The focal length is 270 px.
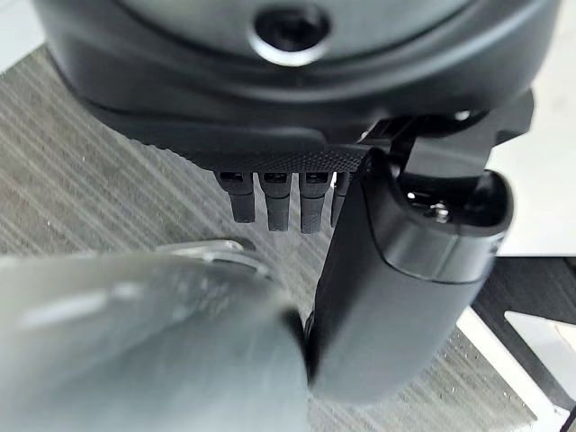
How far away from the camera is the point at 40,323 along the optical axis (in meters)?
0.096

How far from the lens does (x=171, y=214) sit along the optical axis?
0.543 metres

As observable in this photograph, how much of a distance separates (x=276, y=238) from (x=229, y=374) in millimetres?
490

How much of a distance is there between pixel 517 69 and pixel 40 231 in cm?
68.8

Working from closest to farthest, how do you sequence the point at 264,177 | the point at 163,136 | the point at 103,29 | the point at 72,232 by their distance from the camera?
the point at 103,29, the point at 163,136, the point at 264,177, the point at 72,232

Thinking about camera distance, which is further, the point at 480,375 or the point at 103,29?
the point at 480,375

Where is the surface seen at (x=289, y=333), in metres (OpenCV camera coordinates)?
(-0.004, 0.040, 0.103)

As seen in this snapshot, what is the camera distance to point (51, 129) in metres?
0.502

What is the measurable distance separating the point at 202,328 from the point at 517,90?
11.3cm

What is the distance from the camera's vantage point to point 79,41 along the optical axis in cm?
4.5

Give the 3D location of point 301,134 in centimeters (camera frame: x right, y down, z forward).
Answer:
(0.0, -2.2, 6.5)

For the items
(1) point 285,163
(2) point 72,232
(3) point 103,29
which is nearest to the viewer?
(3) point 103,29

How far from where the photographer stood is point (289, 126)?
2.39 inches

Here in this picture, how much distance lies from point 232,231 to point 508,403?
0.821 meters

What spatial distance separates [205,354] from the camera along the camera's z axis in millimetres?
94

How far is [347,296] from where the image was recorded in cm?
7.3

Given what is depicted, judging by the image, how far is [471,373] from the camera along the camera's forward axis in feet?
2.207

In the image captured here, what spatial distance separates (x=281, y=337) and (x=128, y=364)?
0.050 m

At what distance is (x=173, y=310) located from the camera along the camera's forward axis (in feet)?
0.360

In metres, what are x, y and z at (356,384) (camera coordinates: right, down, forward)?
(0.019, 0.053, 0.092)

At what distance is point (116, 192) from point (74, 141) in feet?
0.385

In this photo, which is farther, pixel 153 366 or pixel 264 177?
pixel 264 177

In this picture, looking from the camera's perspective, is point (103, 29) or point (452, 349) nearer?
point (103, 29)
